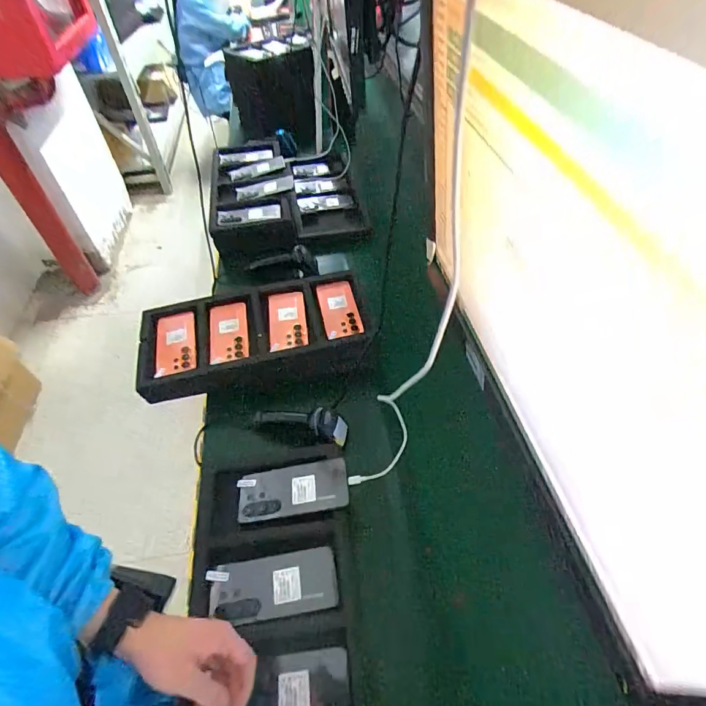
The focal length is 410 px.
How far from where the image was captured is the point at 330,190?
1350 mm

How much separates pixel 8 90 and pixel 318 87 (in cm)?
108.3

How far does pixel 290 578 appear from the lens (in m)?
0.57

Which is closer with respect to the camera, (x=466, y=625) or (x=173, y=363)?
(x=466, y=625)

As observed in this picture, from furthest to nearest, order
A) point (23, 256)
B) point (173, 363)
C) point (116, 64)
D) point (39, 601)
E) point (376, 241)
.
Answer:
point (116, 64) > point (23, 256) > point (376, 241) > point (173, 363) > point (39, 601)

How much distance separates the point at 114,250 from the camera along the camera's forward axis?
2.18 m

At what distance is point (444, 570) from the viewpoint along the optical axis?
1.777 feet

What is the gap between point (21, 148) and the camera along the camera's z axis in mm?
1563

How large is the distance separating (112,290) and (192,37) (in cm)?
138.5

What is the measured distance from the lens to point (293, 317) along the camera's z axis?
0.89 meters

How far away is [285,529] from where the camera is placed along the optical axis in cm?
60.4

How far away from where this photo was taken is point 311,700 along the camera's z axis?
0.48 meters

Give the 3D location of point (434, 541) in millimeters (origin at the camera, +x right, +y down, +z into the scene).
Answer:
(111, 257, 563)

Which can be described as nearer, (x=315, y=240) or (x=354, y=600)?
(x=354, y=600)

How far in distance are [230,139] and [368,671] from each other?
8.492ft

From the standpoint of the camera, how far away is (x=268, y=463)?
2.230 ft

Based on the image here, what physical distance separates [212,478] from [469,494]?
15.47 inches

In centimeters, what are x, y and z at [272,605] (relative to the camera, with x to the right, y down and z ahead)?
(-10.7, 33.5, 54.7)

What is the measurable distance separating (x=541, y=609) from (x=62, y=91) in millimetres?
2640

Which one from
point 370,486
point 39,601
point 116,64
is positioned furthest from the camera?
point 116,64

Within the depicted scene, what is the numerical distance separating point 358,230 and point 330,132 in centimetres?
44.0

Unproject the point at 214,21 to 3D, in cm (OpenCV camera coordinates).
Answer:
(-70.3, -168.4, 210.2)

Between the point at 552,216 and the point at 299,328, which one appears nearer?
the point at 552,216
